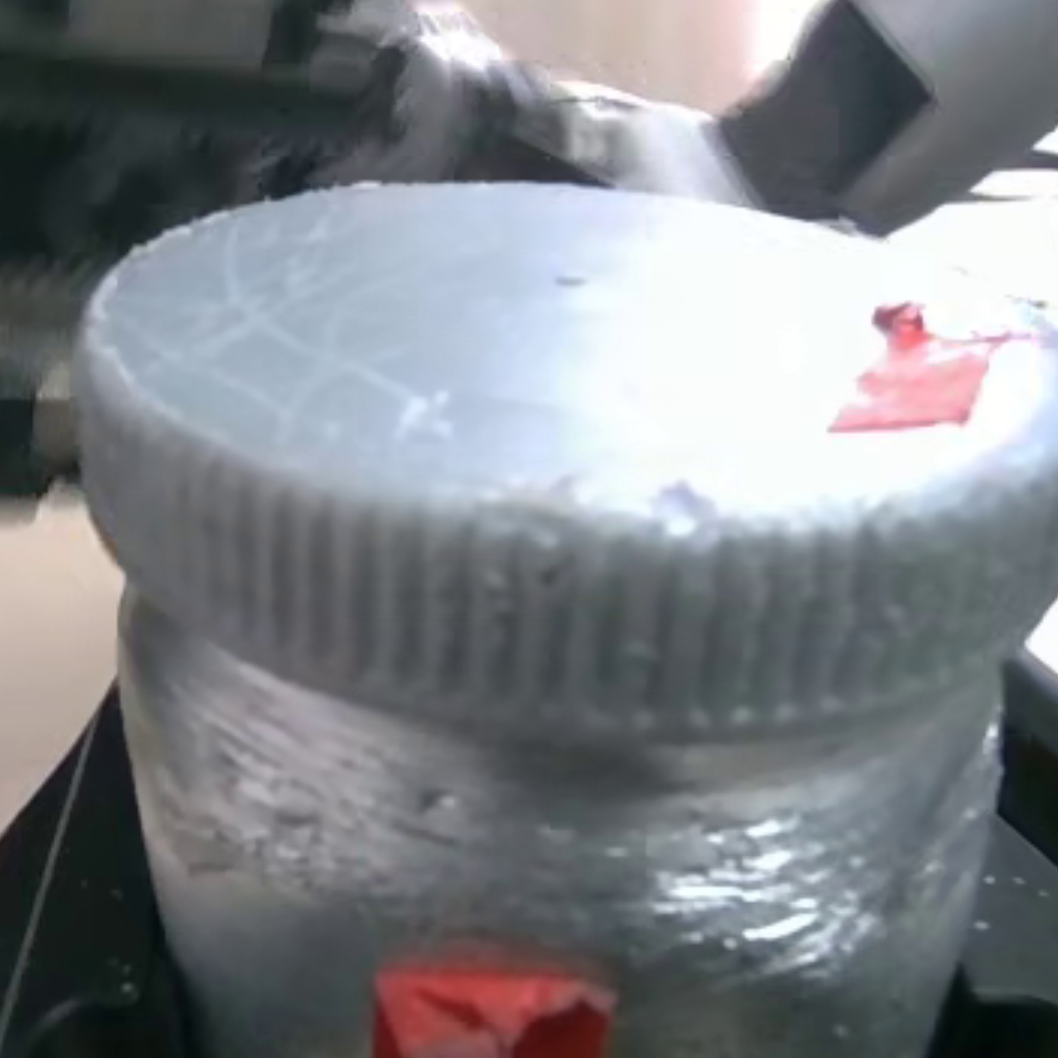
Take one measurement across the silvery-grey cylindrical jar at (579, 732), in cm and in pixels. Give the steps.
Actual size: about 4.3 cm
Opposite edges: (127, 726), (990, 739)
Apparent size = sqrt((990 - 127)^2 + (739 - 726)^2) = 863 px
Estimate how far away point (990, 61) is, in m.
0.27
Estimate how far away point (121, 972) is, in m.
0.06
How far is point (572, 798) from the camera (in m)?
0.05
